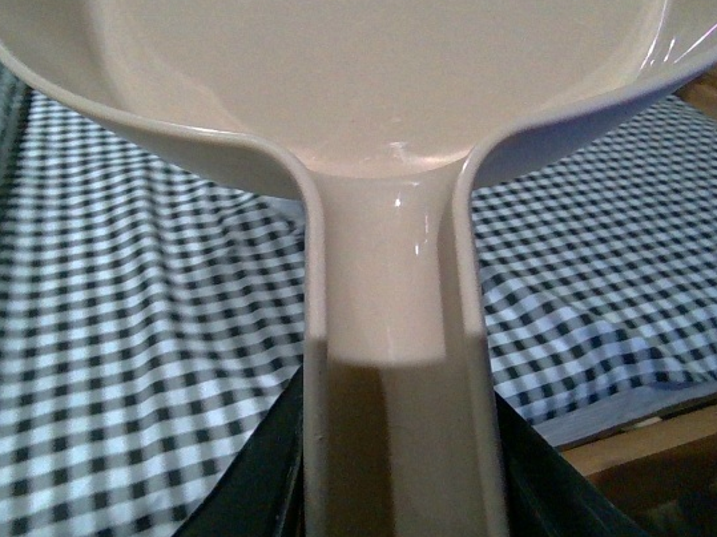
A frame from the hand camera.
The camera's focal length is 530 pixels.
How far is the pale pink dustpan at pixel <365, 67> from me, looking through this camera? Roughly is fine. Around 17 cm.
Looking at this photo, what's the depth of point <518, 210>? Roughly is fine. 59 cm from the camera.
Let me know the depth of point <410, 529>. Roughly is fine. The depth is 8 cm.
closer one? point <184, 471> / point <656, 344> That's point <184, 471>.
